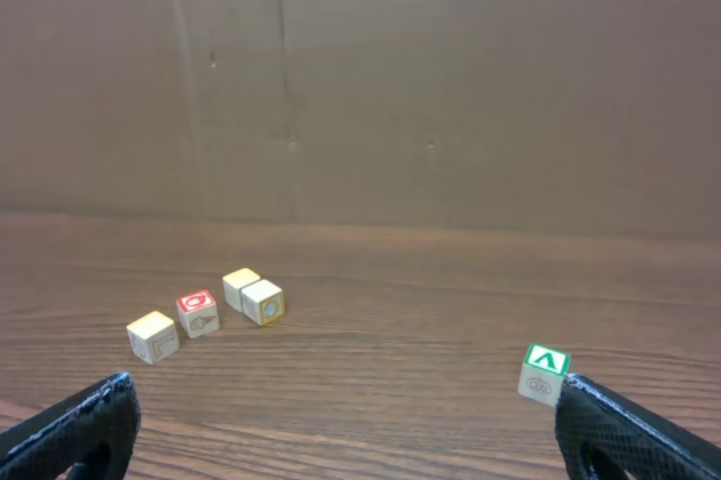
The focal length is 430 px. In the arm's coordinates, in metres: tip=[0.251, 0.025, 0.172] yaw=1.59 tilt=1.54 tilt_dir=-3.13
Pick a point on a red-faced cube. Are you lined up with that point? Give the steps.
Red-faced cube: at (195, 306)
Where the gripper would land if it went straight down: below the image
Error right in the image ≈ -0.143 m
Error up in the image ≈ 0.265 m
Image right, in the arm's axes = (cos(yaw), sin(yaw)) = (cos(1.59), sin(1.59)) = (-0.019, 1.000)
Image up, in the arm's axes = (-sin(yaw), cos(yaw)) = (-1.000, -0.019)
Move = error right × image right + error up × image up = -0.143 × (-0.019, 1.000) + 0.265 × (-1.000, -0.019) = (-0.262, -0.148) m
Goal = tip + move = (0.251, 0.025) + (-0.262, -0.148) = (-0.011, -0.123) m
Distance to move = √((-0.262)² + (-0.148)²) = 0.301 m
Lined up (within 0.02 m)? 0.301 ≥ 0.02, so no
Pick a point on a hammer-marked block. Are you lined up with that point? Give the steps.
Hammer-marked block: at (154, 340)
Where the gripper would land if it went straight down: below the image
Error right in the image ≈ -0.167 m
Error up in the image ≈ 0.223 m
Image right, in the arm's axes = (cos(yaw), sin(yaw)) = (cos(1.59), sin(1.59)) = (-0.019, 1.000)
Image up, in the arm's axes = (-sin(yaw), cos(yaw)) = (-1.000, -0.019)
Move = error right × image right + error up × image up = -0.167 × (-0.019, 1.000) + 0.223 × (-1.000, -0.019) = (-0.220, -0.171) m
Goal = tip + move = (0.251, 0.025) + (-0.220, -0.171) = (0.031, -0.146) m
Distance to move = √((-0.220)² + (-0.171)²) = 0.279 m
Lined up (within 0.02 m)? 0.279 ≥ 0.02, so no
